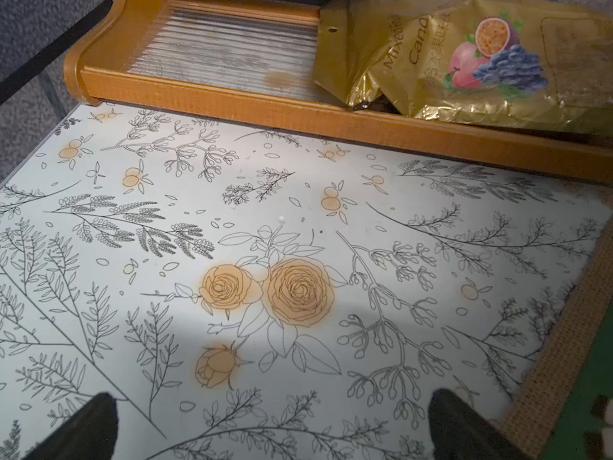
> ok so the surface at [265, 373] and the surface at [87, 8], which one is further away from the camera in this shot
The surface at [87, 8]
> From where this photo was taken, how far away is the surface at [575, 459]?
5.8 in
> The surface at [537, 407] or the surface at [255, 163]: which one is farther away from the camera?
The surface at [255, 163]
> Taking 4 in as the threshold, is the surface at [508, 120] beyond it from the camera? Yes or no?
Yes
